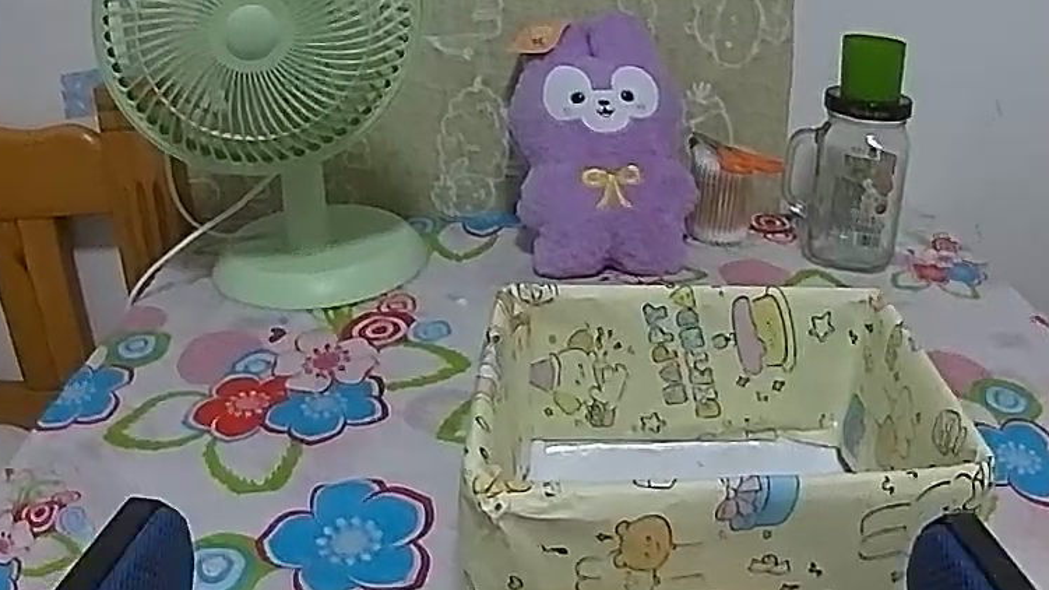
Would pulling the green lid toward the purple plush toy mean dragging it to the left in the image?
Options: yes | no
yes
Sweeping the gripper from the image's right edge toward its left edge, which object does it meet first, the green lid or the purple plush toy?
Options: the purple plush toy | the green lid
the green lid
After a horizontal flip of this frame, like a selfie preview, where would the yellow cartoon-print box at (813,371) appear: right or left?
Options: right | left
left
